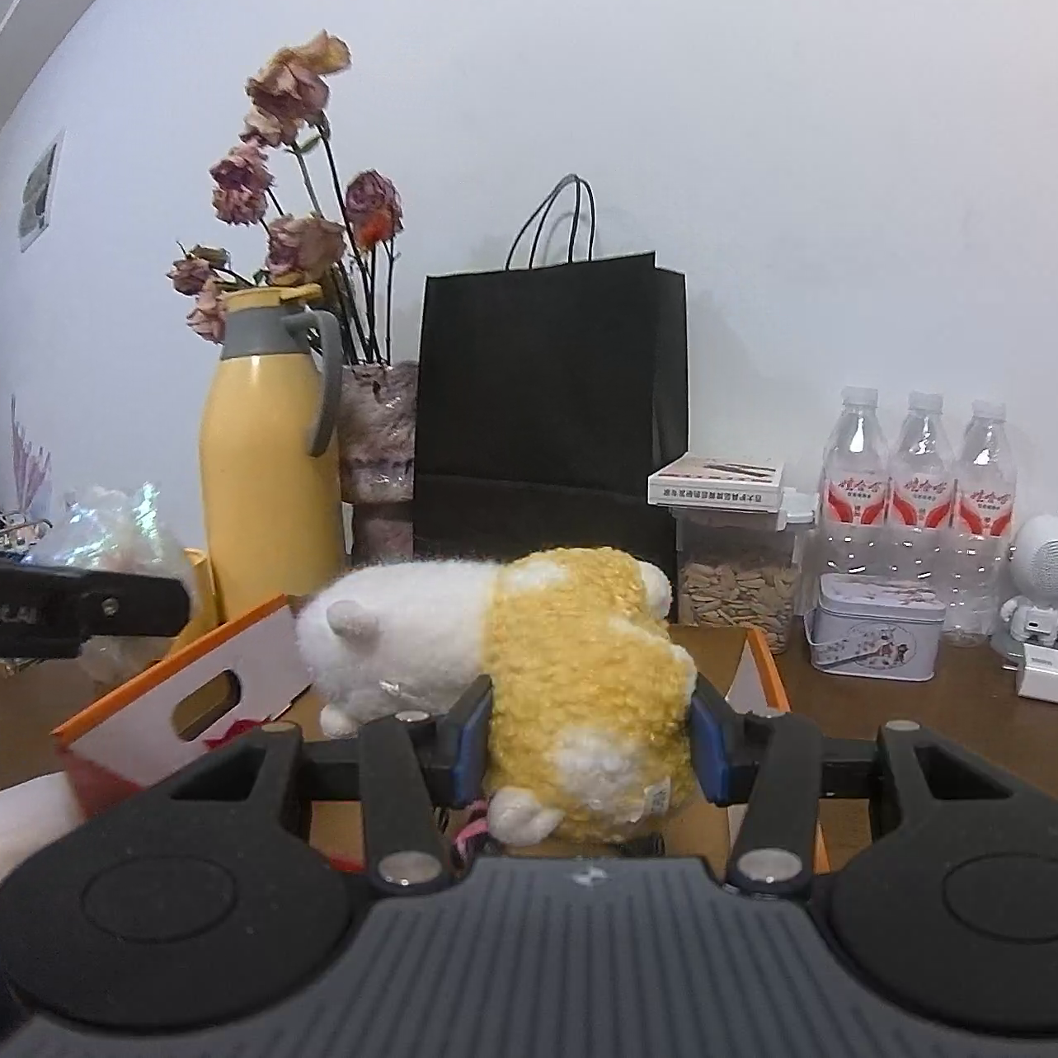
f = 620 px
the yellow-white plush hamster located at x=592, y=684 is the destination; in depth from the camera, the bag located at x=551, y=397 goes closer
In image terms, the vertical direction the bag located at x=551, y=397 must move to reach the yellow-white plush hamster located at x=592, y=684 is down.
